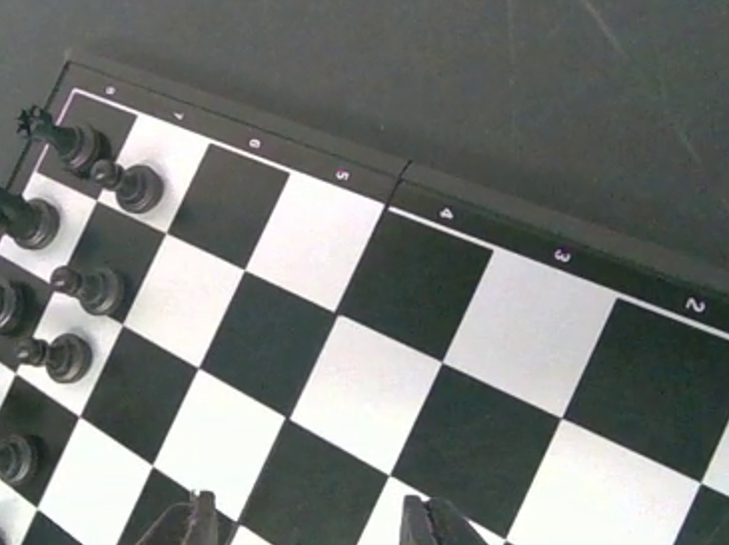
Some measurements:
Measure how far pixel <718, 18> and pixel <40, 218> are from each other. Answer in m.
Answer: 0.208 meters
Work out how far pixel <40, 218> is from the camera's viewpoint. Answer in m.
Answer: 0.249 meters
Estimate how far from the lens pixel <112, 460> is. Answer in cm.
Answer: 22.7 centimeters
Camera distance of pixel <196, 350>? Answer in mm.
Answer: 225 millimeters
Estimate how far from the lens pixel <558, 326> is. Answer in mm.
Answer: 194 millimeters
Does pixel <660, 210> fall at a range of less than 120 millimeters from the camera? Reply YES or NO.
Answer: NO
